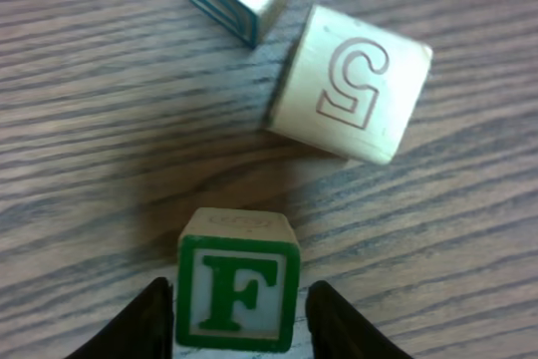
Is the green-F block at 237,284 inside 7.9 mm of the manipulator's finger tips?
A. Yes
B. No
B
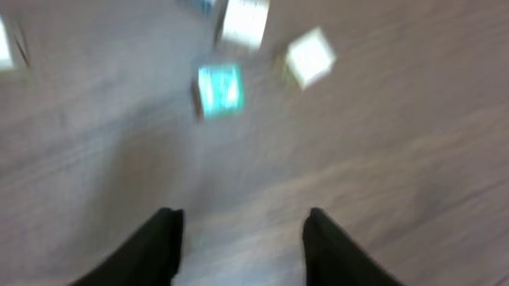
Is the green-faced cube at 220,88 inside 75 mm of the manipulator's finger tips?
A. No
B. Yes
A
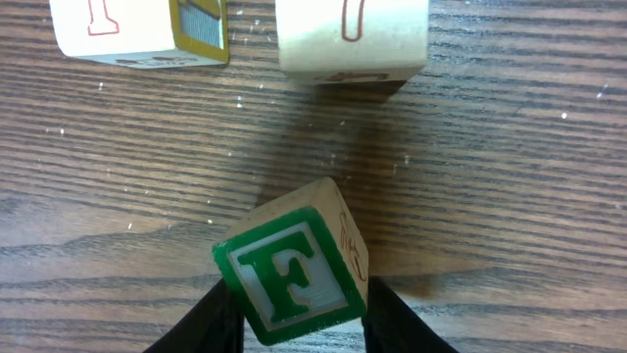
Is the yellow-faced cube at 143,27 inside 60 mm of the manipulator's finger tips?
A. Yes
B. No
B
